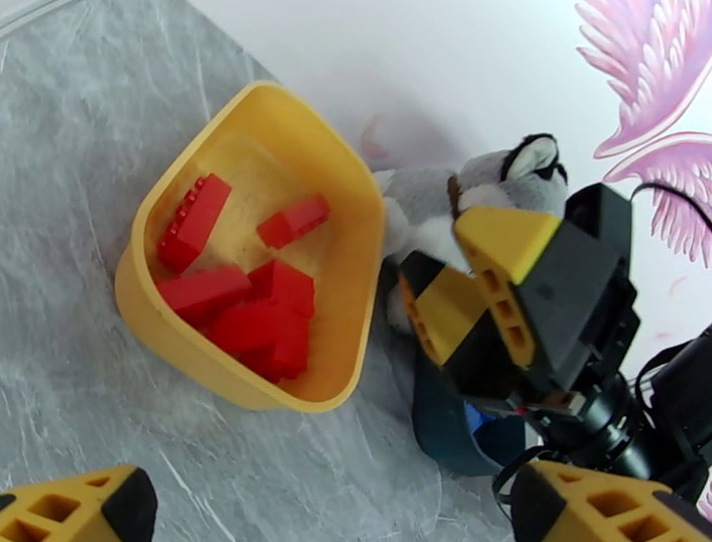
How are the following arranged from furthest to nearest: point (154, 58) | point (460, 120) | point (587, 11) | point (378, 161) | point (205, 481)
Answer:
1. point (378, 161)
2. point (460, 120)
3. point (587, 11)
4. point (154, 58)
5. point (205, 481)

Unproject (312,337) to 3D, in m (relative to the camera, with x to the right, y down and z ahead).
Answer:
(-0.032, 0.050, 0.313)

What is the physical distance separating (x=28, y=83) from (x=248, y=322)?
9.52 inches

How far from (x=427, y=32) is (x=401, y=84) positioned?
7.2 centimetres

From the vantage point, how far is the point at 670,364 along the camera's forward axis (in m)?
0.182

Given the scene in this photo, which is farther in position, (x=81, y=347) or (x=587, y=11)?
(x=587, y=11)

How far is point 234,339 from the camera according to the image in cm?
25.2

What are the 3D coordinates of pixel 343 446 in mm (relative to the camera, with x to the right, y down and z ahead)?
(-9, 138, 315)

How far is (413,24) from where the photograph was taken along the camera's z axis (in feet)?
1.300

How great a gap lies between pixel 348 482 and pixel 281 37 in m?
0.453

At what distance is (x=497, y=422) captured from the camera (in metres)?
0.474

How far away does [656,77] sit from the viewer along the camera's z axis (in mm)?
367

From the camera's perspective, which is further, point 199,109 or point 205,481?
point 199,109

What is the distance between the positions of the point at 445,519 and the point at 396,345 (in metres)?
0.196

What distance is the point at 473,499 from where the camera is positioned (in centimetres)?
43.0

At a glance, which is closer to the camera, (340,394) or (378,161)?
(340,394)

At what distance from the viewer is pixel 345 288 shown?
33.2cm

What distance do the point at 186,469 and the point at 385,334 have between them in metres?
0.247

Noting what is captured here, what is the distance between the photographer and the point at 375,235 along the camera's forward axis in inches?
13.97

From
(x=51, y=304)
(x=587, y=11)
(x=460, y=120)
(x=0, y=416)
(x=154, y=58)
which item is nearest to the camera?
(x=0, y=416)

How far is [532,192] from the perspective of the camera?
0.313m

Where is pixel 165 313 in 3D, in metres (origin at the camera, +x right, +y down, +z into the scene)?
(-0.085, 0.019, 0.176)

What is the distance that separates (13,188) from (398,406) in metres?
0.366
